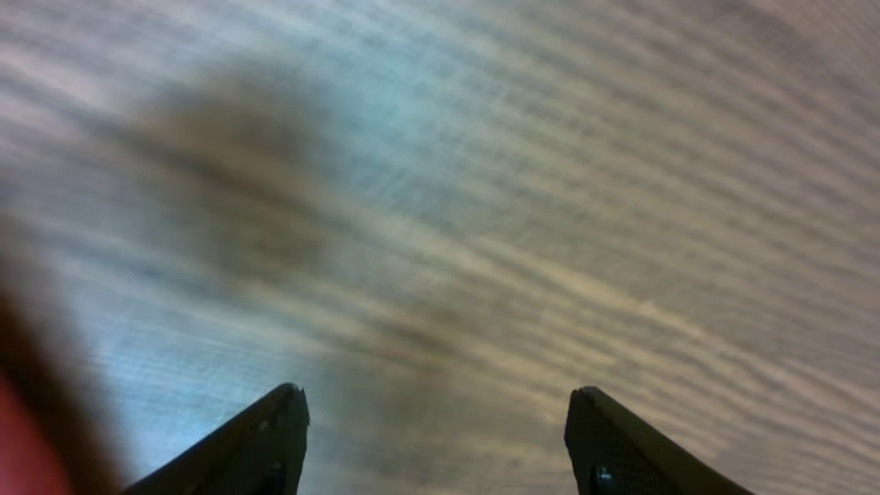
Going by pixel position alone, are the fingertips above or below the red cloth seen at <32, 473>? Above
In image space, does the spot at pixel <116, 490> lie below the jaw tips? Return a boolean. True
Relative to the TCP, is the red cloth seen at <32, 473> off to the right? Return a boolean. False
